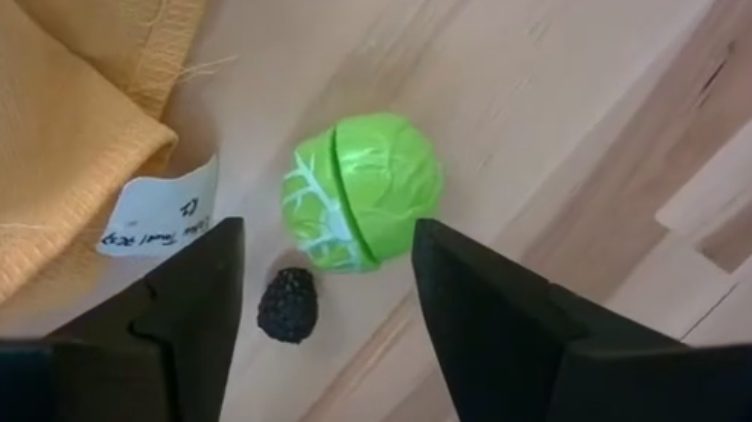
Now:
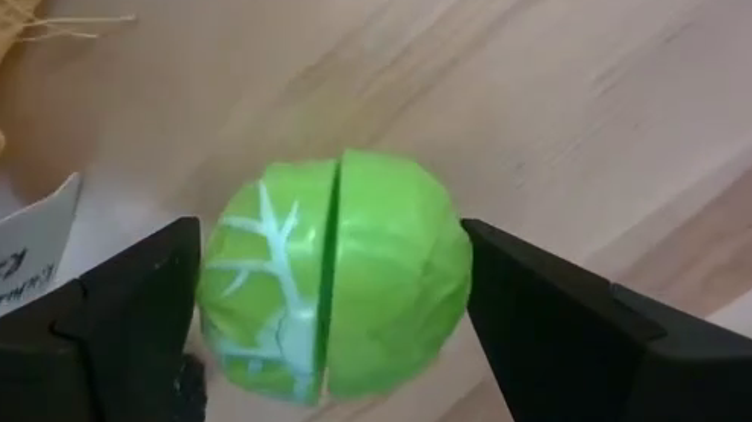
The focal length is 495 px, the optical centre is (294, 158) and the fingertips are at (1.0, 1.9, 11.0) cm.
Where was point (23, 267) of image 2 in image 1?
[197, 209]
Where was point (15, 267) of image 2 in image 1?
[194, 208]
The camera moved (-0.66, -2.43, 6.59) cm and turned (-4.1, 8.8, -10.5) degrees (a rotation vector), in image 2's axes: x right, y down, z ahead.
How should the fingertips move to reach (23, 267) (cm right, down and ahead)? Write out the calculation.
Match in image 1: (197, 209)
Lens distortion: small
Without the rotation = (197, 209) rotated by (4.1, -8.8, 10.5) degrees = (111, 149)
Disparity in y = 149 - 267 = -118 px
Pixels from centre = 149 - 158 = -9 px
Depth = (focal length * move down - pixels from centre * move ahead) / disparity = (495 * (-2.43) - (-9) * 6.59) / (-118) = (-1202.85 - (-59.31)) / (-118) = -1143.54 / (-118) = 9.7 cm
Right of the camera = (x - centre x) * depth / focal length = (23 - 294) * 9.7 / 495 = -5.3 cm
Down from the camera = (y - centre y) * depth / focal length = (267 - 158) * 9.7 / 495 = 2.1 cm
From the fingertips = (right, down, depth) - fingertips = (-5.3, 2.1, 9.7) - (1.0, 1.9, 11.0) = (-6.3, 0.2, -1.3) cm
Would closing now pinch that exact spot? no
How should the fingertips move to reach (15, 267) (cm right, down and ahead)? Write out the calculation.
Match in image 1: (194, 208)
Lens distortion: small
Without the rotation = (194, 208) rotated by (4.1, -8.8, 10.5) degrees = (108, 147)
Disparity in y = 147 - 267 = -120 px
Pixels from centre = 147 - 158 = -11 px
Depth = (focal length * move down - pixels from centre * move ahead) / disparity = (495 * (-2.43) - (-11) * 6.59) / (-120) = (-1202.85 - (-72.49)) / (-120) = -1130.36 / (-120) = 9.4 cm
Right of the camera = (x - centre x) * depth / focal length = (15 - 294) * 9.4 / 495 = -5.3 cm
Down from the camera = (y - centre y) * depth / focal length = (267 - 158) * 9.4 / 495 = 2.1 cm
From the fingertips = (right, down, depth) - fingertips = (-5.3, 2.1, 9.4) - (1.0, 1.9, 11.0) = (-6.3, 0.2, -1.6) cm
Would closing now pinch that exact spot? no
